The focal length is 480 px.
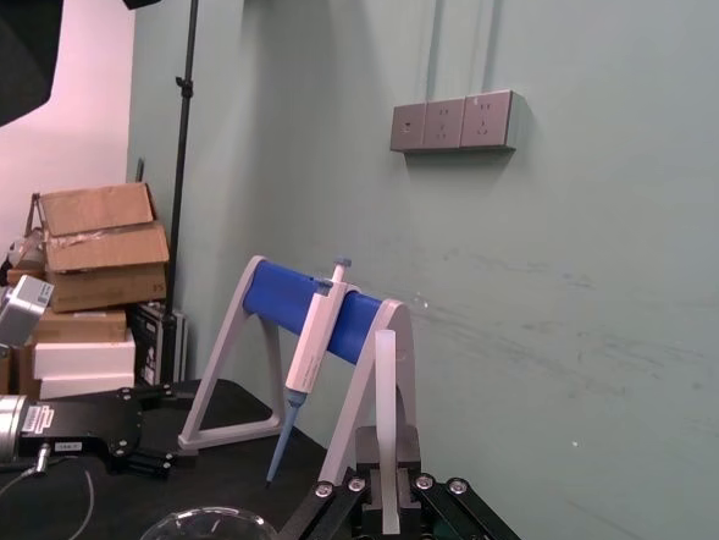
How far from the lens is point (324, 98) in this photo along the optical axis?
1.142 meters

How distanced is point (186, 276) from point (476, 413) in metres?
1.255

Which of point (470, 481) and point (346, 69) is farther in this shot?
point (346, 69)

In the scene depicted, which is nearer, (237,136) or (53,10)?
(53,10)

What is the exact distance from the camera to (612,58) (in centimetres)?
66.3

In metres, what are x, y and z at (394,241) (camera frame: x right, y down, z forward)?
(0.070, -0.057, 0.963)

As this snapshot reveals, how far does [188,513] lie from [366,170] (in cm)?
79.5

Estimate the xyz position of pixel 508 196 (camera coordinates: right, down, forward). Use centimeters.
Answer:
(24.0, -12.0, 77.7)

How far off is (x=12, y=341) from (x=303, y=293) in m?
0.292

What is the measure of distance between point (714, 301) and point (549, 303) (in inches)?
8.05

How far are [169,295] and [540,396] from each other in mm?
885

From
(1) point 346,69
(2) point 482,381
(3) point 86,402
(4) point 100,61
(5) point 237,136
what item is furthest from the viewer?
(4) point 100,61

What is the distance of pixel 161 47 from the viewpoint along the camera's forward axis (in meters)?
2.024

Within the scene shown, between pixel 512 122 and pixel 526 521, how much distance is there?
62.0 cm

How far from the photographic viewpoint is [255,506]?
54.8cm

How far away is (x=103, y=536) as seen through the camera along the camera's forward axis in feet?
1.537

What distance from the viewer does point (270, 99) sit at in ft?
4.343

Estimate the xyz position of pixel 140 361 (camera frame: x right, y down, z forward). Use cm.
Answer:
(-79.4, 33.1, 173.4)

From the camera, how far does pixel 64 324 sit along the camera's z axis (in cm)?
160.9

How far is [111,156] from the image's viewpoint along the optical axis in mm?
2356

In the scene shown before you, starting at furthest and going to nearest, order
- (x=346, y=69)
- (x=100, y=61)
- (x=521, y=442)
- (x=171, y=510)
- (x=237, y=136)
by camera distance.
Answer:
(x=100, y=61)
(x=237, y=136)
(x=346, y=69)
(x=521, y=442)
(x=171, y=510)

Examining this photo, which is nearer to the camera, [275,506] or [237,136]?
[275,506]

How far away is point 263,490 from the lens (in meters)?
0.579
